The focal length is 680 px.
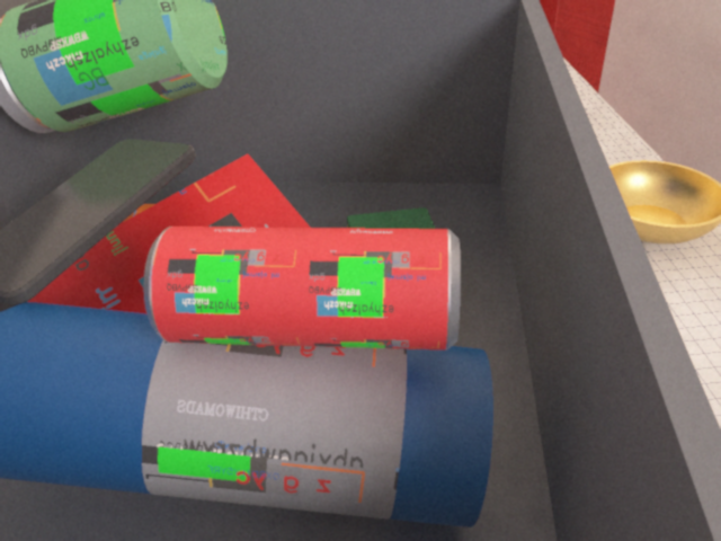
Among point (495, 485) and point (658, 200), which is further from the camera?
point (658, 200)

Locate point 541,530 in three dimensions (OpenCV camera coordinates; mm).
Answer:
(93, 134, 349)

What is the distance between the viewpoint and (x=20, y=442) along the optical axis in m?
0.303

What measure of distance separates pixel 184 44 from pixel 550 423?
12.61 inches

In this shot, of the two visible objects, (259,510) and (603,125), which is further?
(603,125)

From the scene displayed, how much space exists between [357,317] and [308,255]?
0.033m

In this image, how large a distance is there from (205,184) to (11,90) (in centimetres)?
14.5

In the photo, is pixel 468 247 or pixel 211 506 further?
pixel 468 247

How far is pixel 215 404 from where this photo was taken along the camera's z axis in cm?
30.2

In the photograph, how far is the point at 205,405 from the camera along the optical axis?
0.991 ft

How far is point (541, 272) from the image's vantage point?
1.336 feet

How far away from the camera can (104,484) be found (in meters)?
0.317

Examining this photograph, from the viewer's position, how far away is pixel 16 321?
32.0 cm

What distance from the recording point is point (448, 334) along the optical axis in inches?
11.05

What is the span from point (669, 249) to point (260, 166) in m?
0.364

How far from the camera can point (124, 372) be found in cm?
30.6

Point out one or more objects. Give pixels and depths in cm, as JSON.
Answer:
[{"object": "can", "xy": [305, 286], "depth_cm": 27.9}, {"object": "jar", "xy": [105, 59], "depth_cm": 43.8}, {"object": "phone", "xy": [83, 213], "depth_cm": 37.9}, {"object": "bowl", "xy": [668, 200], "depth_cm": 58.6}]

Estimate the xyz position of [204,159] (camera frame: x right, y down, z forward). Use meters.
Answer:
(-0.147, -0.105, 0.639)
